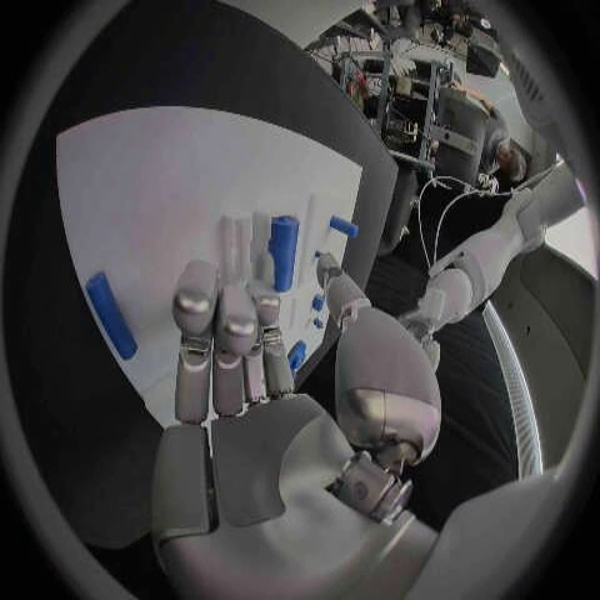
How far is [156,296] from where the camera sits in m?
0.098

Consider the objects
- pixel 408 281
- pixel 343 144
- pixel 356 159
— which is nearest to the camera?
pixel 343 144

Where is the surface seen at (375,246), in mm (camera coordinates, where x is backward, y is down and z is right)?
(-606, -166, 317)

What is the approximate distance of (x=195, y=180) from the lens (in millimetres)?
90

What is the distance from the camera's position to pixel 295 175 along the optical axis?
15.3 cm

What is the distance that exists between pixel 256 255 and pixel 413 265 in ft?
11.711

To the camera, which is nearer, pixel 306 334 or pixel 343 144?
pixel 343 144

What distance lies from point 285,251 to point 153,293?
0.113 meters

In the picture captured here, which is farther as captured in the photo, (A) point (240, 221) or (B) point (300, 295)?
(B) point (300, 295)

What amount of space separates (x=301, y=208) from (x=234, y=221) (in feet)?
0.277

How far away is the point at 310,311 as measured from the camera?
1.024ft

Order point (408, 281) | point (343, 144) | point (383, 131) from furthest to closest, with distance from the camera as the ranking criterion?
point (408, 281), point (383, 131), point (343, 144)

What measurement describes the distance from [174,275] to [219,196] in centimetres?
5.7

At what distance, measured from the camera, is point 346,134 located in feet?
0.618

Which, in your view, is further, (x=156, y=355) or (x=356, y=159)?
(x=356, y=159)

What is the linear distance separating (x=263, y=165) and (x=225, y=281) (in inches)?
3.46

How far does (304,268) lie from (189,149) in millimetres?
176

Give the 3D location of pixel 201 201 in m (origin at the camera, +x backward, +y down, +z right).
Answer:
(-0.100, -0.055, -0.065)

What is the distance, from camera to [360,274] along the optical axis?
0.566 m

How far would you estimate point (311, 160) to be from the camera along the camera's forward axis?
16.0cm

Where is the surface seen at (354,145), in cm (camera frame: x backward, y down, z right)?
(-21.4, -19.5, 9.4)

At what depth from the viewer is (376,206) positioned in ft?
1.396

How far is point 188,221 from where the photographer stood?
9.8 cm
